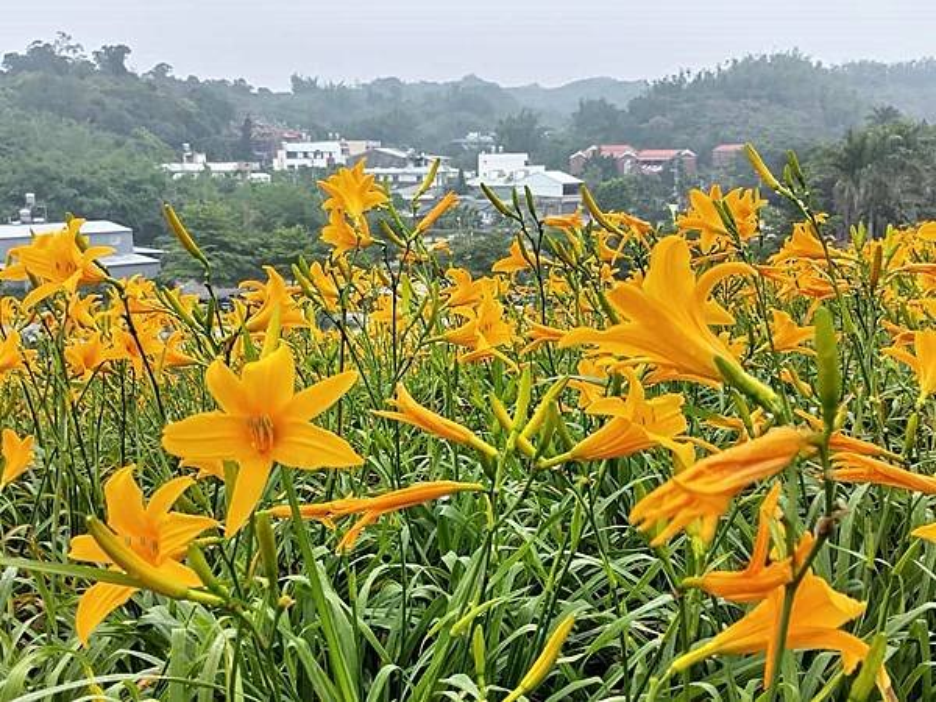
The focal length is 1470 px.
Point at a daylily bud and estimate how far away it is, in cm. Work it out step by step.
Position in the image: (827, 367)
Edge pixels: (822, 308), (830, 431)
Span in pixels = √((830 − 822)² + (431 − 308)²) = 123 px
True span ≈ 6.6 cm
Depth = focal length × true span / span in pixels = 1470 × 6.6 / 123 = 78.9 cm
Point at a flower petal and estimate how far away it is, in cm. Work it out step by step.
Position in the image: (208, 437)
Edge pixels: (163, 439), (248, 436)
Span in pixels = √((248 − 163)² + (439 − 436)²) = 85 px
True span ≈ 5.0 cm
Depth = focal length × true span / span in pixels = 1470 × 5.0 / 85 = 86.5 cm
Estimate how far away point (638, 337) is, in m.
0.83
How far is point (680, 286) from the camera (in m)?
0.83
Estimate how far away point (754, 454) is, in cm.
77.5
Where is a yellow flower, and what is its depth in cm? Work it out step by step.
Position in the image: (801, 632)
Edge pixels: (673, 662), (860, 615)
Span in pixels = √((860 − 673)² + (662 − 615)²) = 193 px
True span ≈ 10.8 cm
Depth = focal length × true span / span in pixels = 1470 × 10.8 / 193 = 82.3 cm
